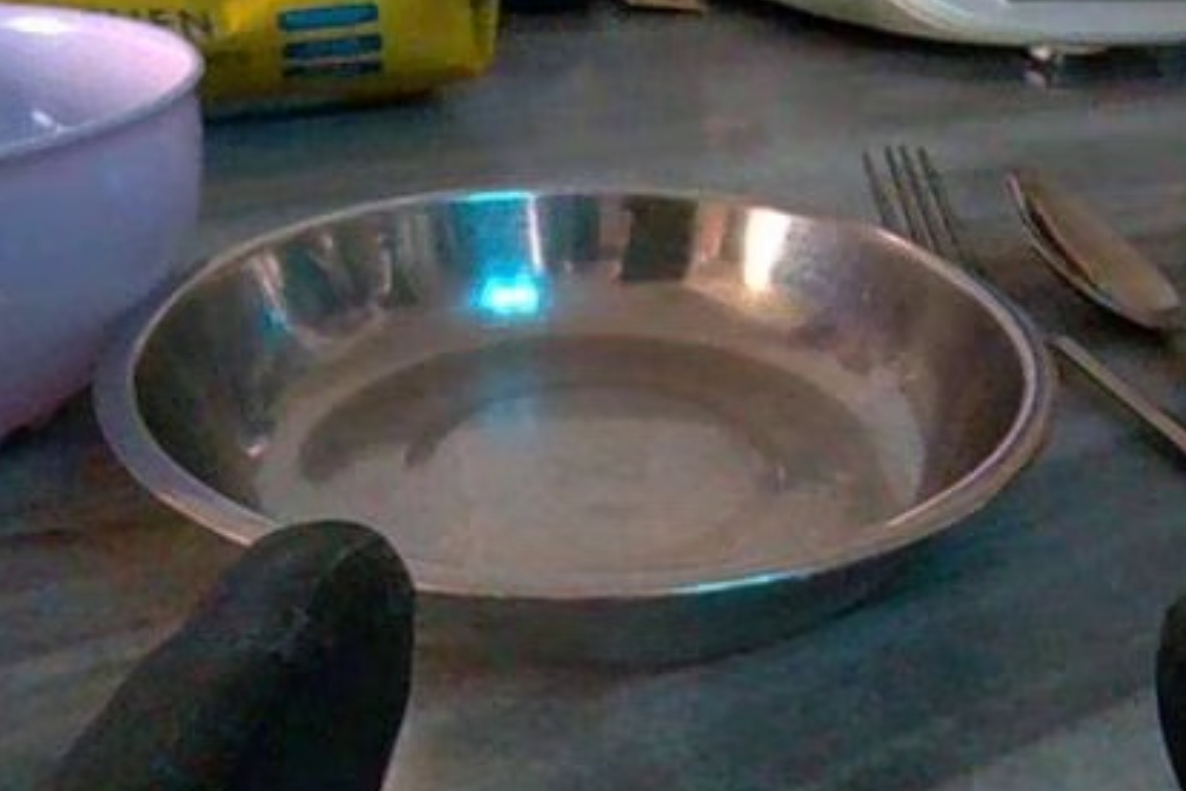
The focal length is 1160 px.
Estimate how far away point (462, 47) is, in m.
0.405
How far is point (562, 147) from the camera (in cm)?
38.4
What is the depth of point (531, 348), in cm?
24.5
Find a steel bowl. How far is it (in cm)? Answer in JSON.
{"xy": [637, 422], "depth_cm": 23.0}
